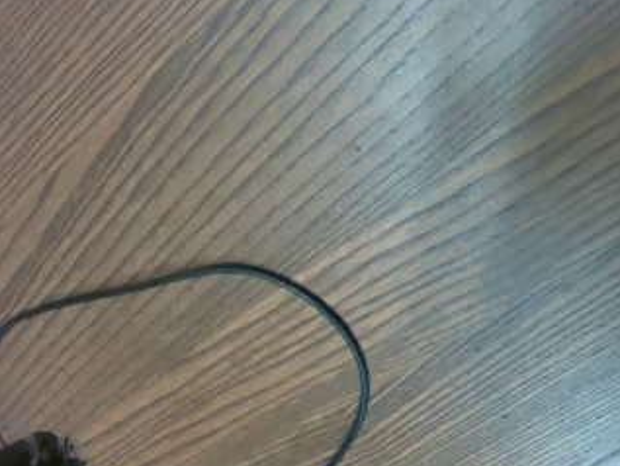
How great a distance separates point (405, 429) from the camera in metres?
0.33

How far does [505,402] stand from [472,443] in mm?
31

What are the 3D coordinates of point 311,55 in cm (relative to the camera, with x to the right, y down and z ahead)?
(0.2, -8.0, 28.9)

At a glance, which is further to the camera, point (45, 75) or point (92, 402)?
point (92, 402)

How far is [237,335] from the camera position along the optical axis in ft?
1.15

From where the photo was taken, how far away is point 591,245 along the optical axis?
272 millimetres

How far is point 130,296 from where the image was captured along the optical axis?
36.4 centimetres

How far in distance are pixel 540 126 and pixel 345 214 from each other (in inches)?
3.93

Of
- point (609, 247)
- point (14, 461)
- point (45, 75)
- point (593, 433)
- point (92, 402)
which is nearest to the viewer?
point (14, 461)

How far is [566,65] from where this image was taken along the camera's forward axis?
0.830ft

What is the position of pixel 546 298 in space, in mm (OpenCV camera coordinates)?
(112, 31, 286)

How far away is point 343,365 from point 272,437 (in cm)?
6.7

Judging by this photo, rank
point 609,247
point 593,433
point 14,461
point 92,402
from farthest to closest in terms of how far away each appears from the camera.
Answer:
point 92,402, point 593,433, point 609,247, point 14,461

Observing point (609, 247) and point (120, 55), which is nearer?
point (609, 247)

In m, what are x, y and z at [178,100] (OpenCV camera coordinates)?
(-0.061, -0.064, 0.318)

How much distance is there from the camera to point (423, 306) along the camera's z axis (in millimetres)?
308

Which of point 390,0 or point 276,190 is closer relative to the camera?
point 390,0

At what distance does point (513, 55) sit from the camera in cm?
25.9

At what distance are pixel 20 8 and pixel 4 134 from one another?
6.6cm

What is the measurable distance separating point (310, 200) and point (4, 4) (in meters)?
0.18

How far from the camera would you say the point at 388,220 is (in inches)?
11.84

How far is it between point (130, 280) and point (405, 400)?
162 millimetres

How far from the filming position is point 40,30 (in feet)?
1.09
